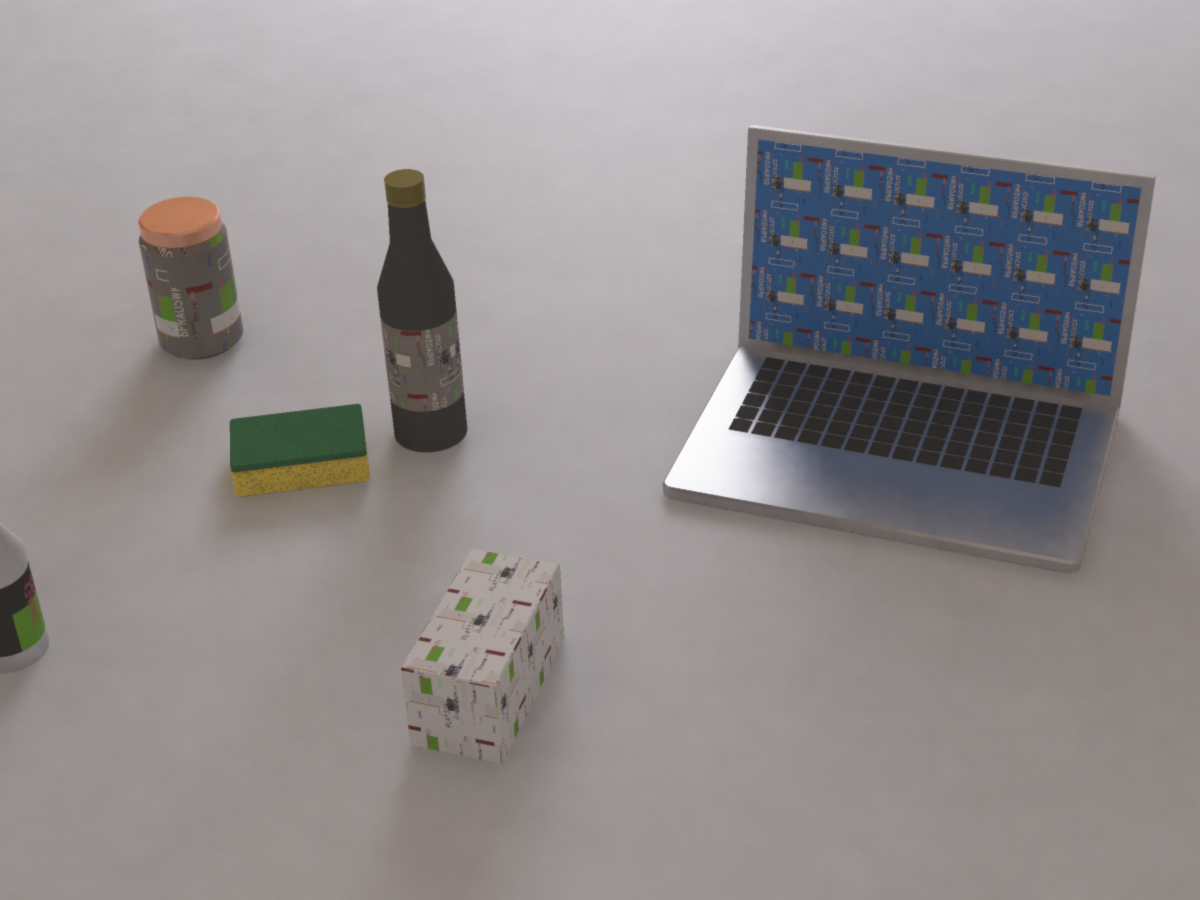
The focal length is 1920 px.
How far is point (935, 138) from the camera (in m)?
1.967
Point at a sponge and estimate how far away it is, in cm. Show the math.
Position in the image: (298, 450)
Edge pixels: (230, 458), (365, 441)
Apparent size = √((365 − 230)² + (458 − 441)²) = 136 px
Physical size ≈ 10.5 cm
Depth = focal length × physical size / apparent size = 1920 × 10.5 / 136 = 148.2 cm
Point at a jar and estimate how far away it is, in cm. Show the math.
Position in the image: (190, 277)
Edge pixels: (176, 197), (203, 358)
Apparent size = √((203 − 176)² + (358 − 197)²) = 163 px
Physical size ≈ 13.9 cm
Depth = focal length × physical size / apparent size = 1920 × 13.9 / 163 = 163.7 cm
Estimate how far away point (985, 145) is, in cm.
195.0
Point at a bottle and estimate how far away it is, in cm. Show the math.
Position in the image: (419, 325)
Edge pixels: (380, 314), (455, 306)
Apparent size = √((455 − 380)² + (314 − 306)²) = 75 px
Physical size ≈ 5.8 cm
Depth = focal length × physical size / apparent size = 1920 × 5.8 / 75 = 148.5 cm
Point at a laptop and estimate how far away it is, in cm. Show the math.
Position in the image: (924, 346)
Edge pixels: (874, 536), (947, 149)
Apparent size = √((947 − 874)² + (536 − 149)²) = 394 px
Physical size ≈ 31.4 cm
Depth = focal length × physical size / apparent size = 1920 × 31.4 / 394 = 153.0 cm
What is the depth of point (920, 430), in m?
1.521
